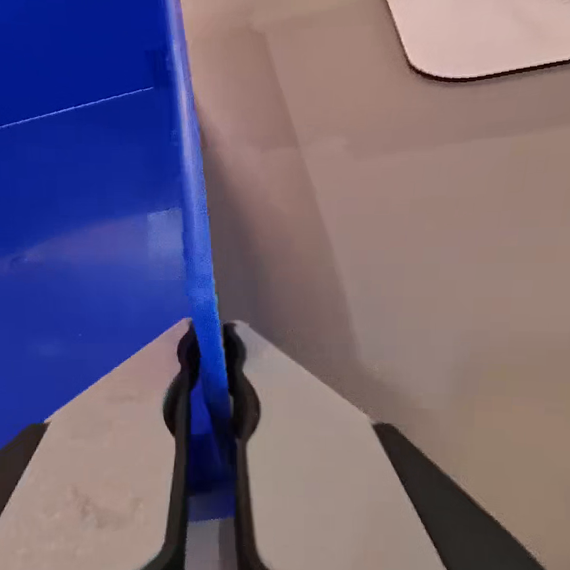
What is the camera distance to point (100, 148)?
30.7cm

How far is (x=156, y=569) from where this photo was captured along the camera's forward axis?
0.207 ft

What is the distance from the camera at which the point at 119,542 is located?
0.066 metres

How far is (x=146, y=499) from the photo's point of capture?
0.073 meters

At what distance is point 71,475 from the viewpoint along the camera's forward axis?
0.076 m

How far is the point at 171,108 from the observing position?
32.6cm

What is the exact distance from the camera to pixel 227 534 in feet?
0.524

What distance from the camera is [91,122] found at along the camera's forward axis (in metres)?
0.326
